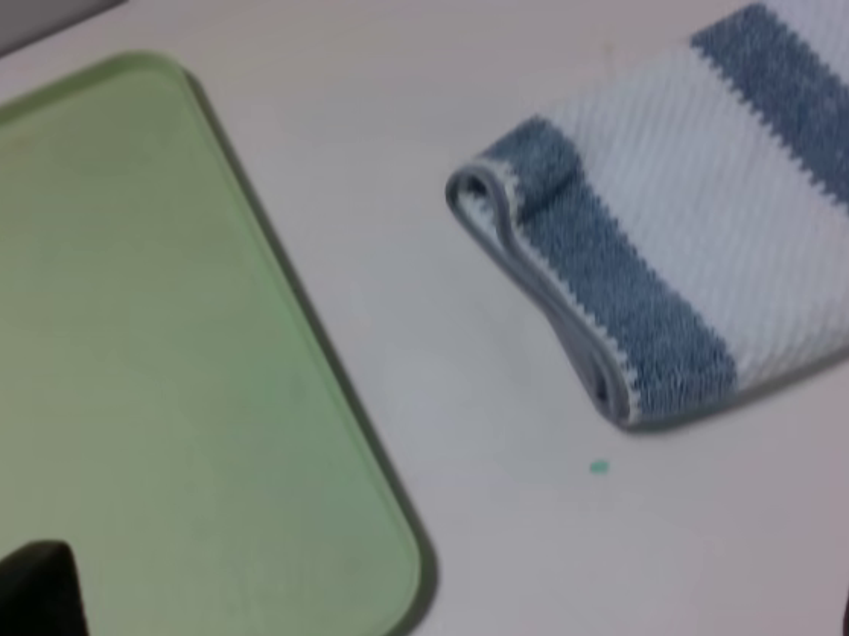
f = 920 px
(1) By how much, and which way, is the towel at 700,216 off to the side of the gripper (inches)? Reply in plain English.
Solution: The side offset from the fingertips to the towel at 700,216 works out to 4.9 inches right.
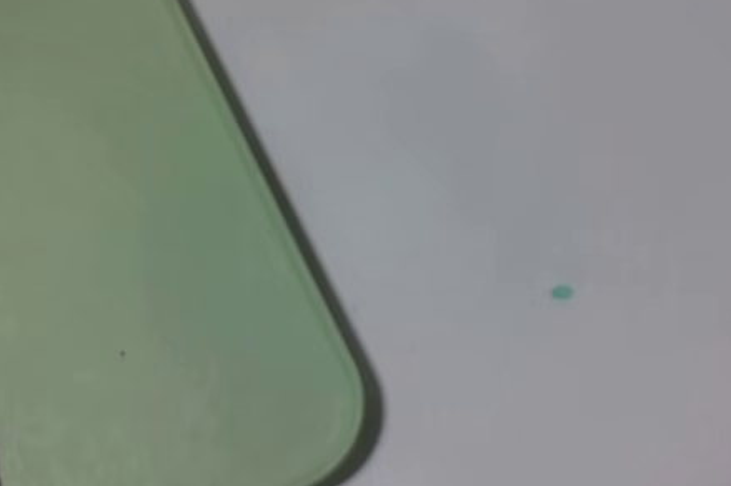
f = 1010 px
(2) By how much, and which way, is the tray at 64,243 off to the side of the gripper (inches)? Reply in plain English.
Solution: The side offset from the fingertips to the tray at 64,243 works out to 5.5 inches left.
